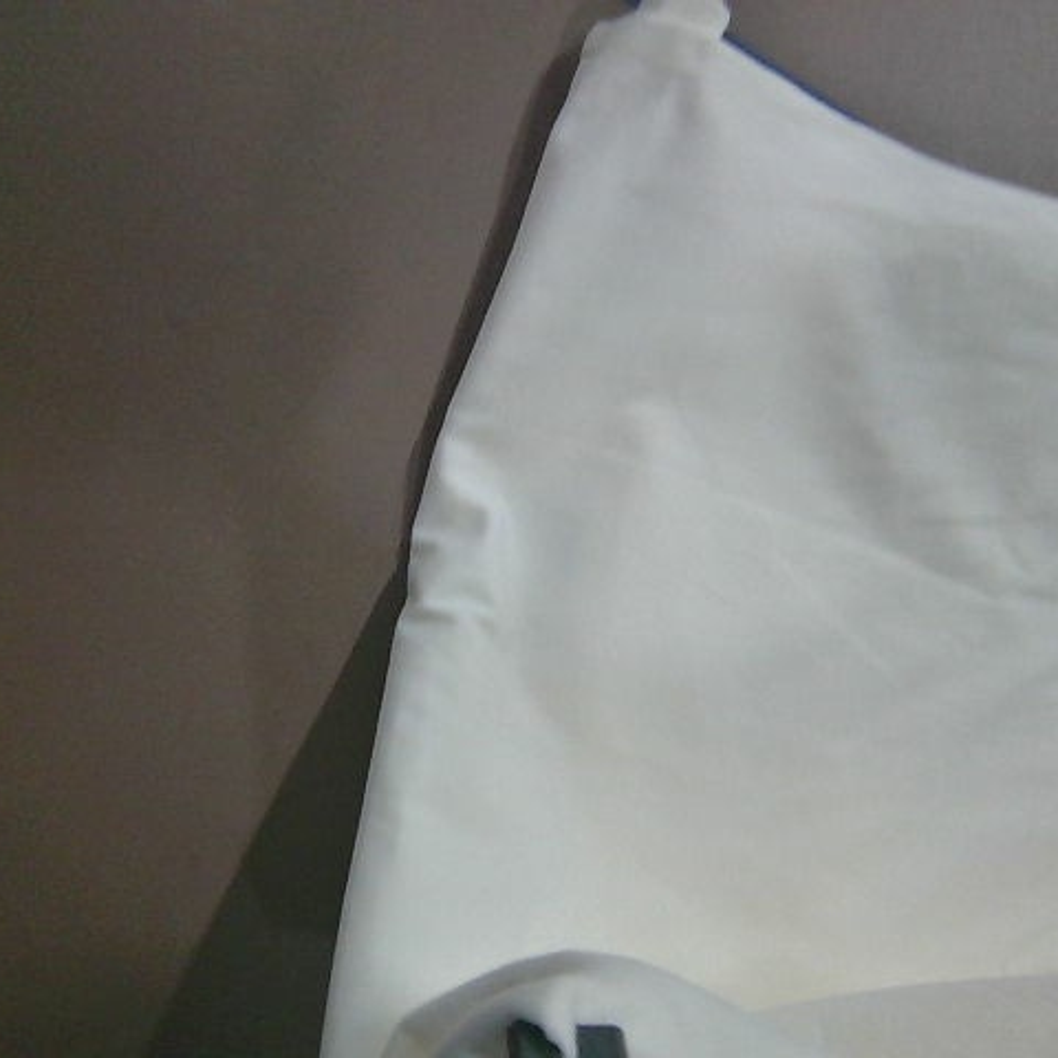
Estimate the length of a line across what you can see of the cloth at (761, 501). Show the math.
Real size: about 30.5 cm
Edges: (761, 69), (761, 1008)
Apparent size = 1008 - 69 = 939 px
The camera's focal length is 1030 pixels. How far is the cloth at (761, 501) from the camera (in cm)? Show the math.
Distance from the camera = focal length * real size / apparent size = 1030 * 30.5 / 939 = 33.5 cm
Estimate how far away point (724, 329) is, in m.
0.336
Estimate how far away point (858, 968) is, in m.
0.334
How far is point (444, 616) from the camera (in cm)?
31.8
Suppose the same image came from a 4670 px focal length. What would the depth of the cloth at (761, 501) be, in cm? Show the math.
Distance from the camera = focal length * real size / apparent size = 4670 * 30.5 / 939 = 151.7 cm
